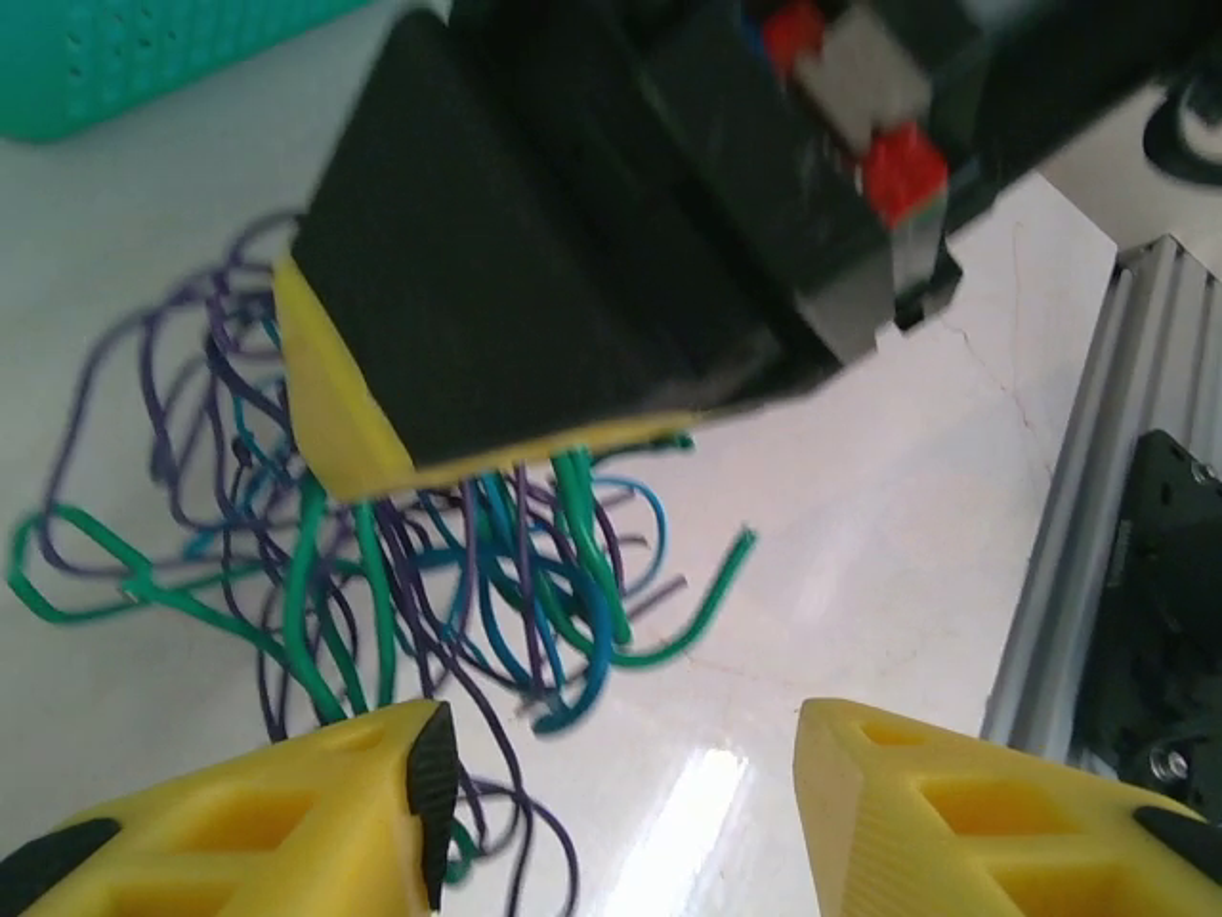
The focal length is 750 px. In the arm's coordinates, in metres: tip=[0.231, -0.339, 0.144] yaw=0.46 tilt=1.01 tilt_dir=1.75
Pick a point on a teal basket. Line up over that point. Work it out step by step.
Teal basket: pixel (83, 62)
Going straight down, the gripper lands at: (429, 803)
Gap right in the image: about -0.122 m
Gap up in the image: about 0.177 m
Image right, in the arm's axes = (cos(yaw), sin(yaw)) = (cos(0.46), sin(0.46)) = (0.896, 0.444)
Image up, in the arm's axes = (-sin(yaw), cos(yaw)) = (-0.444, 0.896)
Move = gap right * image right + gap up * image up = -0.122 * (0.896, 0.444) + 0.177 * (-0.444, 0.896) = (-0.188, 0.104) m
Target = tip + move = (0.231, -0.339) + (-0.188, 0.104) = (0.043, -0.235) m
Length of the move = sqrt((-0.188)^2 + 0.104^2) = 0.215 m
Lined up before moving (within 0.02 m)? 0.215 >= 0.02, so no
